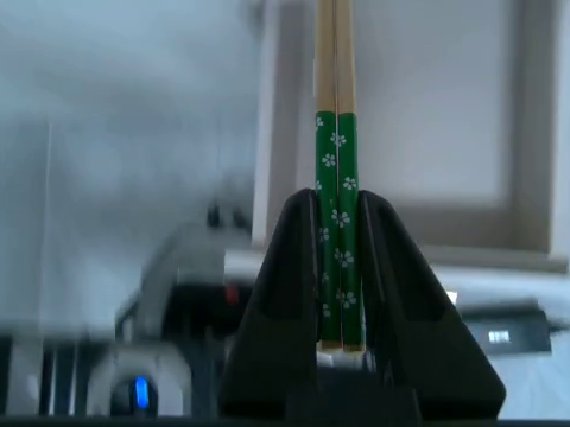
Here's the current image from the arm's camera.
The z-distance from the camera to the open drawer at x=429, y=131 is 55.1 centimeters.
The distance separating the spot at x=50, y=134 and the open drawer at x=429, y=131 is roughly 102.7 centimeters.
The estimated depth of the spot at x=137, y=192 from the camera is 105.7 centimeters.
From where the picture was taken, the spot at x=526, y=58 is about 48.3 centimeters away.
